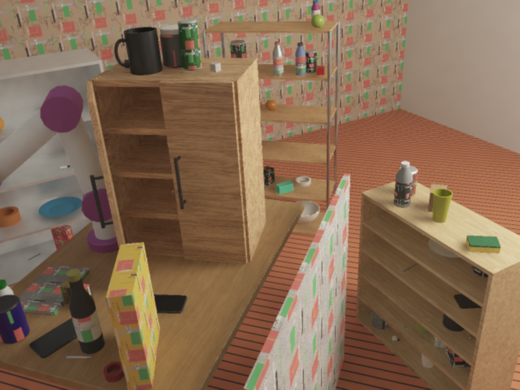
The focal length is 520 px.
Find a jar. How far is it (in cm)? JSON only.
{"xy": [171, 46], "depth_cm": 146.5}
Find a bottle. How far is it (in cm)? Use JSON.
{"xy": [84, 315], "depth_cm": 124.4}
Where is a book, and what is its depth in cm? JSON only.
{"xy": [48, 291], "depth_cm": 151.5}
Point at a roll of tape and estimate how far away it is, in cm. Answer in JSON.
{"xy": [114, 376], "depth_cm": 120.7}
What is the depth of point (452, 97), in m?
4.421
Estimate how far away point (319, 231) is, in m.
1.500
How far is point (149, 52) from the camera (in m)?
1.421
